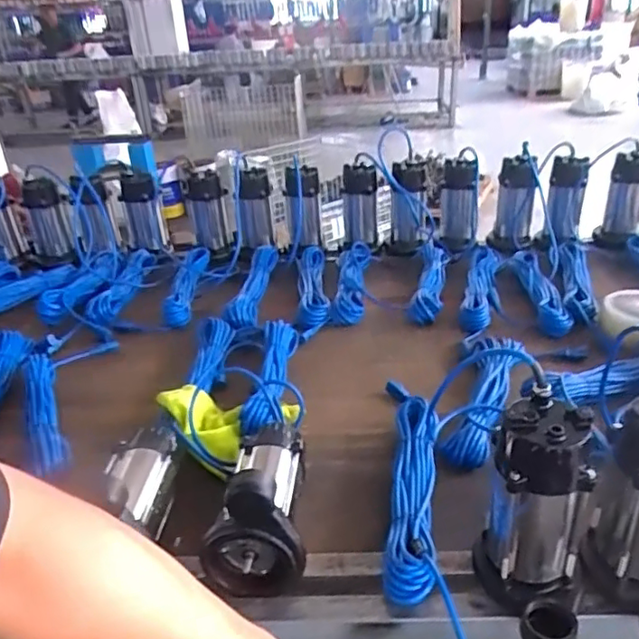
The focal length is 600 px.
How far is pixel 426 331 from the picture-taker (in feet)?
3.994

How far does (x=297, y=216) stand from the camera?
58.99 inches

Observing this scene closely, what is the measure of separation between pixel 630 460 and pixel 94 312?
1.067 metres

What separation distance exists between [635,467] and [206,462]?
1.816ft

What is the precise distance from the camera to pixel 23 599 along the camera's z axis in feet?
1.121

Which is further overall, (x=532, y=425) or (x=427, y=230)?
(x=427, y=230)

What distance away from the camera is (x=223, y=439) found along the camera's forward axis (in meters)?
0.891

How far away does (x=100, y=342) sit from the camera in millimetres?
1228

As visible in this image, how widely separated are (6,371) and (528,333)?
1029 millimetres

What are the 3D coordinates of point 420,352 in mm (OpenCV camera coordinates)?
(196, 64, 1156)

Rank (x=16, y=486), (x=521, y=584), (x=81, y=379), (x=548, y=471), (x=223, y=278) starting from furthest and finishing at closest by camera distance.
(x=223, y=278), (x=81, y=379), (x=521, y=584), (x=548, y=471), (x=16, y=486)

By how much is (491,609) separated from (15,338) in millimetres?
1013

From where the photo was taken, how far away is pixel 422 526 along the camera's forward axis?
726 millimetres

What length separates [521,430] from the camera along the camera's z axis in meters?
0.603

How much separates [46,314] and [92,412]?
1.230ft

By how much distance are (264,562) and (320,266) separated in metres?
0.881

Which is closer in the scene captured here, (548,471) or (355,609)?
(548,471)

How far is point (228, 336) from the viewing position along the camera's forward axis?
1.170 m

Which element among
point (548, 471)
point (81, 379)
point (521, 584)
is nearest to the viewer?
point (548, 471)

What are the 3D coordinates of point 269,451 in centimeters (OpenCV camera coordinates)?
(-6.8, 18.0, 81.0)

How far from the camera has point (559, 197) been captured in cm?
144.5

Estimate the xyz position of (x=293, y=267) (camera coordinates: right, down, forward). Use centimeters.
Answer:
(-6.6, -12.9, 153.3)

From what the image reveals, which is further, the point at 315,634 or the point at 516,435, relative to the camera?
the point at 315,634
